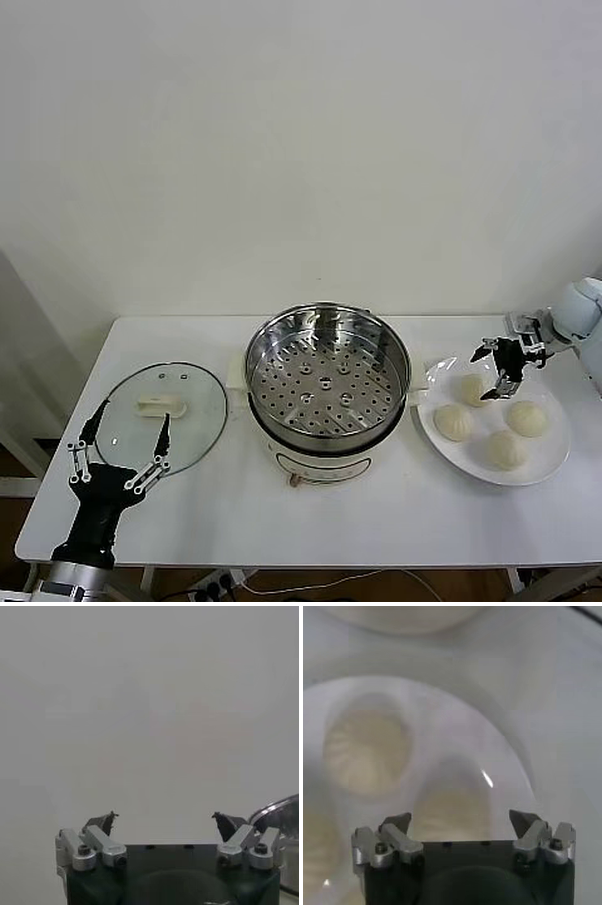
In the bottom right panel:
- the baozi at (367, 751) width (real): 8.4 cm
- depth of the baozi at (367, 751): 27.1 cm
